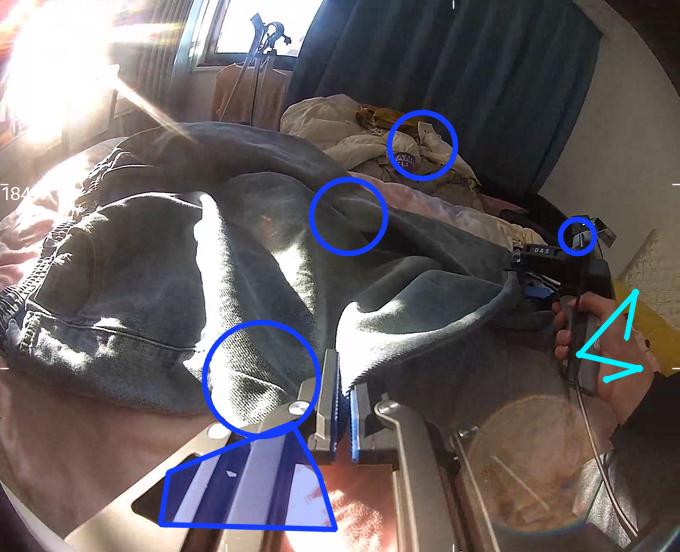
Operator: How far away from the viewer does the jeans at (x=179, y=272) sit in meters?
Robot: 0.195
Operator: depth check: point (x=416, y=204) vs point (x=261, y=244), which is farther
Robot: point (x=416, y=204)
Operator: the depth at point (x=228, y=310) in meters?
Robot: 0.144
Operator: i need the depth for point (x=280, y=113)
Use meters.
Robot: 1.110
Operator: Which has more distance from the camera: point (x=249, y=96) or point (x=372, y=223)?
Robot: point (x=249, y=96)
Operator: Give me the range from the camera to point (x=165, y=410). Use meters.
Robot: 0.129
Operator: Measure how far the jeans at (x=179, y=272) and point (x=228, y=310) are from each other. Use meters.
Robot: 0.092
